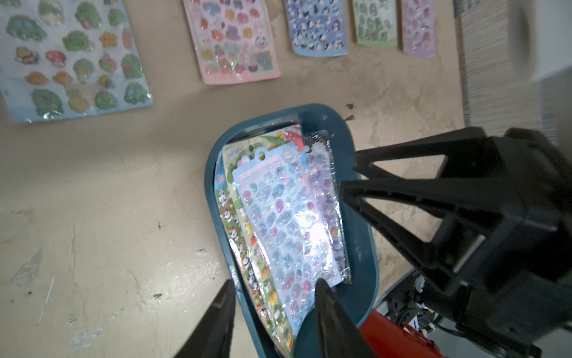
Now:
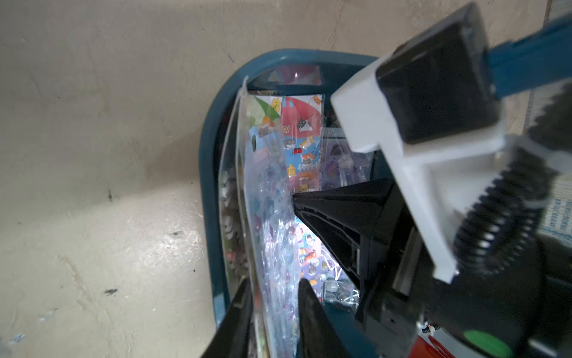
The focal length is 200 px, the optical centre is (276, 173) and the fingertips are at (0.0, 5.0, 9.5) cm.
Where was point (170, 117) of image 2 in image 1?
[196, 172]
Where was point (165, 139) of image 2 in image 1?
[193, 186]
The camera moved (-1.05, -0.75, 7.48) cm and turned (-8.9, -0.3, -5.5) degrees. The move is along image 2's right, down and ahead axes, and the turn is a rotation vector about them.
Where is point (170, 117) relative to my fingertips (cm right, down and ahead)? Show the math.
Same point in image 1: (196, 172)
Lens distortion: small
Without the rotation = (196, 172) rotated by (8.9, 0.3, 5.5) degrees = (198, 133)
Shift in x = 198 - 170 = 28 px
Pixels from centre = 198 - 276 = -78 px
Depth = (focal length · move right - pixels from centre · move ahead) / shift = (200 · (-1.05) - (-78) · 7.48) / 28 = (-210 - (-583.44)) / 28 = 373.44 / 28 = 13.3 cm
Right of the camera ≈ -7.0 cm
Down from the camera ≈ -3.5 cm
From the fingertips = (right, down, depth) - fingertips = (-7.0, -3.5, 13.3) - (0.0, 5.0, 9.5) = (-7.0, -8.5, 3.8) cm
Between the fingers? no
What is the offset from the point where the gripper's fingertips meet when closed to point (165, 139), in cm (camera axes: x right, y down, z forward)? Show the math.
Same point in image 1: (193, 186)
Lens distortion: small
Without the rotation = (193, 186) rotated by (8.9, 0.3, 5.5) degrees = (194, 147)
Shift in x = 194 - 165 = 29 px
Pixels from centre = 194 - 276 = -82 px
Depth = (focal length · move right - pixels from centre · move ahead) / shift = (200 · (-1.05) - (-82) · 7.48) / 29 = (-210 - (-613.36)) / 29 = 403.36 / 29 = 13.9 cm
Right of the camera ≈ -7.7 cm
Down from the camera ≈ -2.2 cm
From the fingertips = (right, down, depth) - fingertips = (-7.7, -2.2, 13.9) - (0.0, 5.0, 9.5) = (-7.7, -7.2, 4.4) cm
Between the fingers? no
